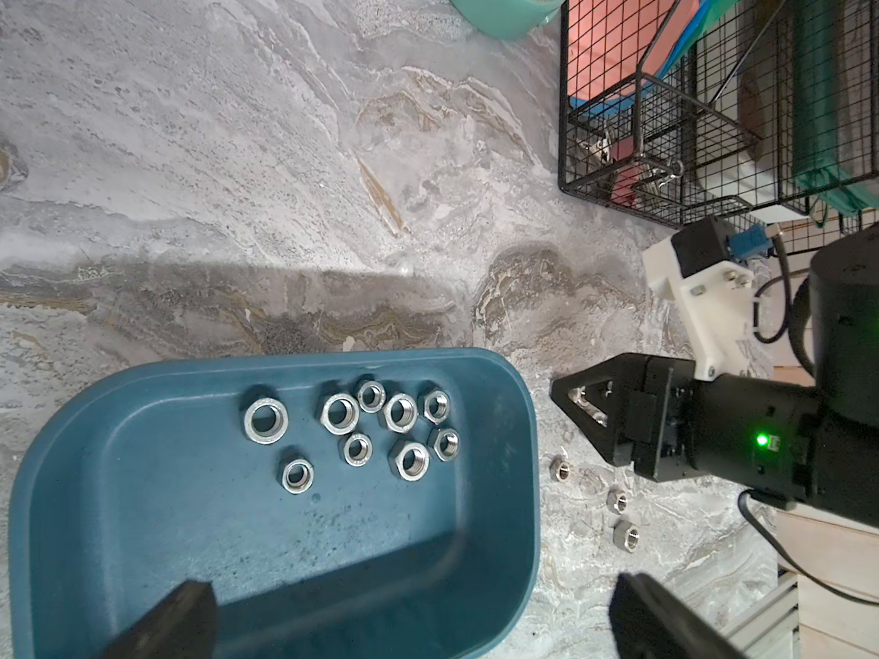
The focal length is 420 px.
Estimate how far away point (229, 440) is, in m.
0.230
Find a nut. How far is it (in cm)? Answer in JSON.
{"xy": [410, 457], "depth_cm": 28.5}
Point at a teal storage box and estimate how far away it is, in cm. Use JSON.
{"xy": [372, 577], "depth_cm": 27.0}
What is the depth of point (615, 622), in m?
0.093
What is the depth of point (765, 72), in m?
0.406
